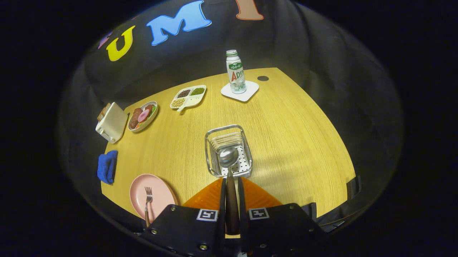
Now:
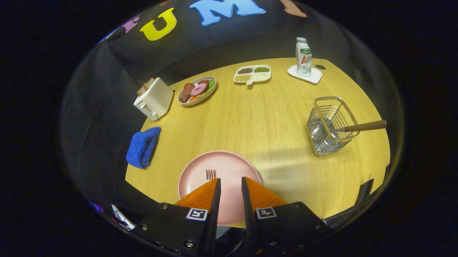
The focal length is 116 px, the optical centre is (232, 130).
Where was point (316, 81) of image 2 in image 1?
[246, 98]
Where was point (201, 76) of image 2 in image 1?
[148, 100]
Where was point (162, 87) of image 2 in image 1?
[116, 113]
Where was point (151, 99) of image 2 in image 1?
[107, 125]
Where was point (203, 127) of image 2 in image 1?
[143, 153]
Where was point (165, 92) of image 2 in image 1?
[119, 117]
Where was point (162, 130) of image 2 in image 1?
[119, 153]
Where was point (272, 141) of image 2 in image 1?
[187, 168]
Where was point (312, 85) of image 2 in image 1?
[241, 103]
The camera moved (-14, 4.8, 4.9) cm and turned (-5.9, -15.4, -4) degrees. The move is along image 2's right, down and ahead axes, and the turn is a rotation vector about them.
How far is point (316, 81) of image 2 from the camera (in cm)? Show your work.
In image 1: (246, 98)
Lens distortion: too large to triangulate
Estimated depth ≈ 29.8 cm
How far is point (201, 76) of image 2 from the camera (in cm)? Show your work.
In image 1: (148, 100)
Lens distortion: too large to triangulate
Estimated depth ≈ 59.5 cm
